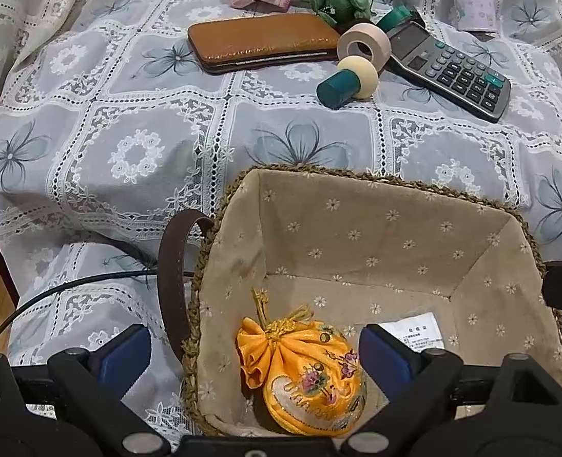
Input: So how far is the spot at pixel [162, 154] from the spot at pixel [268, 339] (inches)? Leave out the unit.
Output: 5.8
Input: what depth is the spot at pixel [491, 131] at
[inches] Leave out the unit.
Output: 11.8
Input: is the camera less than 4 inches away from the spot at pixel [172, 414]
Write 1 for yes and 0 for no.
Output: 0
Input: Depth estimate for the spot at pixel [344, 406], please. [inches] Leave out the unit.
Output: 7.9
